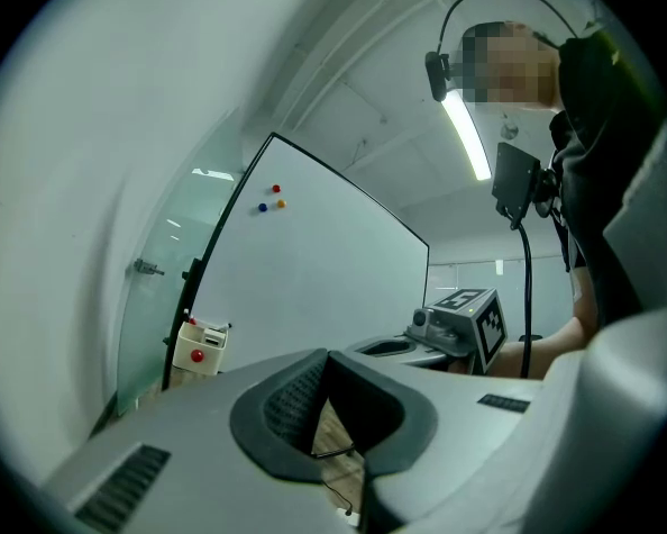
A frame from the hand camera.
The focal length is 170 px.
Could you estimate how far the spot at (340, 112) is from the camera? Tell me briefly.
Close to 1.92 metres.
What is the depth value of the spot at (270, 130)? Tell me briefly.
It's about 1.95 metres away.
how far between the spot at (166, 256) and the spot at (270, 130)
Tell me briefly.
2.19 metres
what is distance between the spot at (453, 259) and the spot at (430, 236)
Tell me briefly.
~0.66 metres
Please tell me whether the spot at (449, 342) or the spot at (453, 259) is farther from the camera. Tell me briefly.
the spot at (453, 259)
